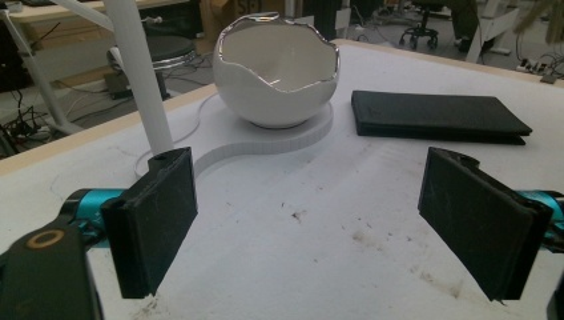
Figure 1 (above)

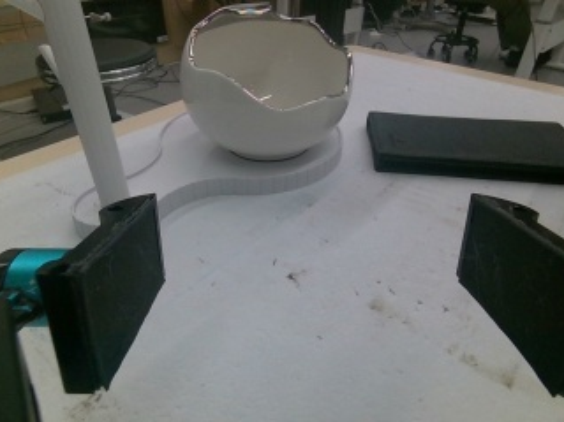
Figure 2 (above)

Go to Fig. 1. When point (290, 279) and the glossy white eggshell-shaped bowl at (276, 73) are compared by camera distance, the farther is the glossy white eggshell-shaped bowl at (276, 73).
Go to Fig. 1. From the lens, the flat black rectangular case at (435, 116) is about 0.34m away.
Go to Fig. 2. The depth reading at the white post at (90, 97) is 0.21m.
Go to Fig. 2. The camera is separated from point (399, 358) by 0.19m.
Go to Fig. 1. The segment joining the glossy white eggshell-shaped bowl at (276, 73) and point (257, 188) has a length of 0.17m.
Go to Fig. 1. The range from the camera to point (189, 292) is 0.18m.
